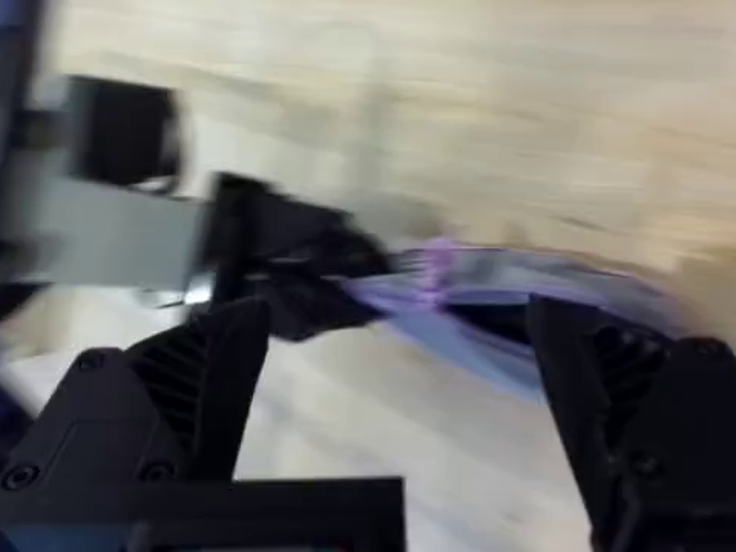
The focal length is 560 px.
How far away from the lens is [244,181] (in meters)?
0.364

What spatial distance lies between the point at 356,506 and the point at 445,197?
0.342 meters

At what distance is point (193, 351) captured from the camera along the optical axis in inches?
6.12

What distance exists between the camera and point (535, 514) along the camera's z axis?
386 millimetres

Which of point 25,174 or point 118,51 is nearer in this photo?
point 25,174

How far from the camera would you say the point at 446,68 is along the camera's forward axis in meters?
0.412

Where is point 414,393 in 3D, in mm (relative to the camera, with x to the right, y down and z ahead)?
(37, 93, 442)

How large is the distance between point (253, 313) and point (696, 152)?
0.275 m

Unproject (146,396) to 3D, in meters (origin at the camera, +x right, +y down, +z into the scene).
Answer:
(-0.050, 0.027, 0.131)

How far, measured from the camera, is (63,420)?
0.124 m

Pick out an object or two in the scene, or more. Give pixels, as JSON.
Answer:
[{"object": "bag", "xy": [502, 275]}]

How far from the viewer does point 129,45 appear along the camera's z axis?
2.227 feet

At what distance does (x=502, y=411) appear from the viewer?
1.303 ft

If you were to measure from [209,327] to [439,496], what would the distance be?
0.326 metres

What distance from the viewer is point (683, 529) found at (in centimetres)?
9.8

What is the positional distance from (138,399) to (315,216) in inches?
9.07

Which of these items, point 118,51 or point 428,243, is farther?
point 118,51

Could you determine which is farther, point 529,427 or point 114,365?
point 529,427
